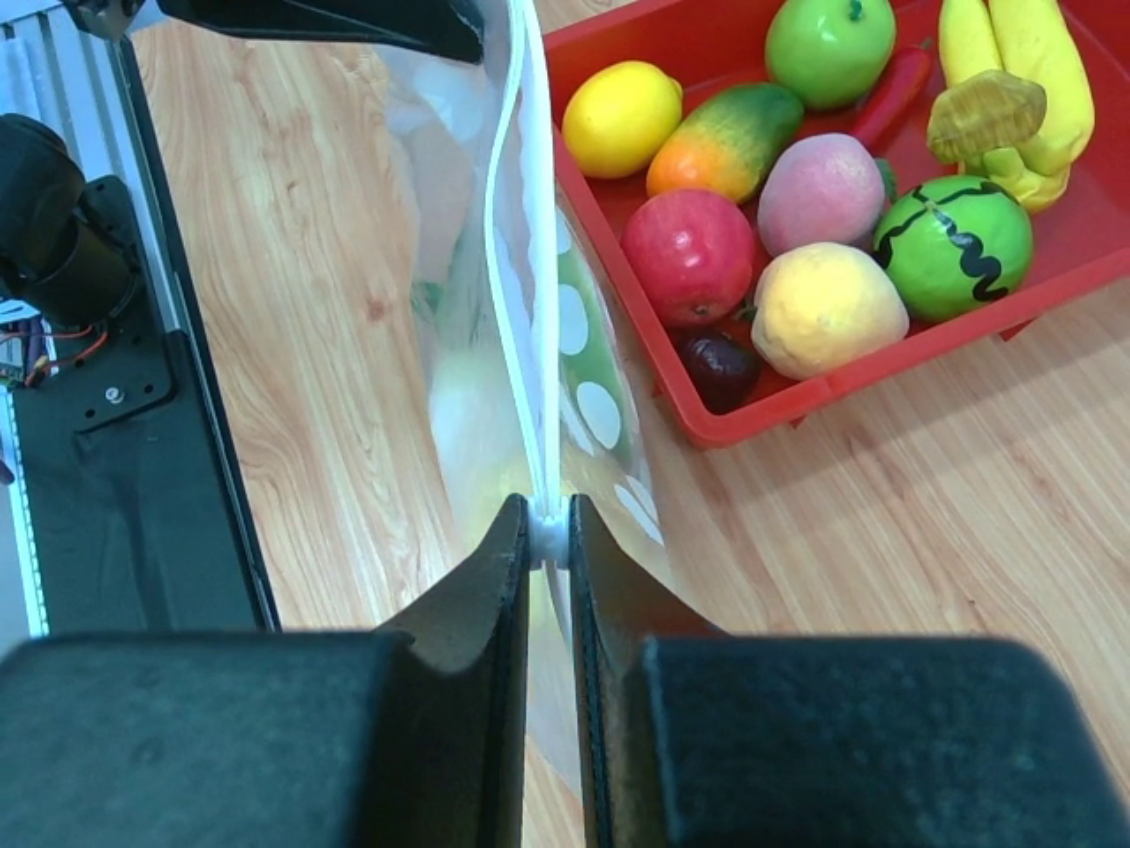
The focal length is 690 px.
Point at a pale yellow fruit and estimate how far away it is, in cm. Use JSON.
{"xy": [625, 110], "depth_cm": 43.2}
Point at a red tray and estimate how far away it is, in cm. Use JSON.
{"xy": [708, 43], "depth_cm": 47.6}
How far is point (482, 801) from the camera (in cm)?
6.1
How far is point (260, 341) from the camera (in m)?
0.47
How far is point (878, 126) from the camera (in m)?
0.45
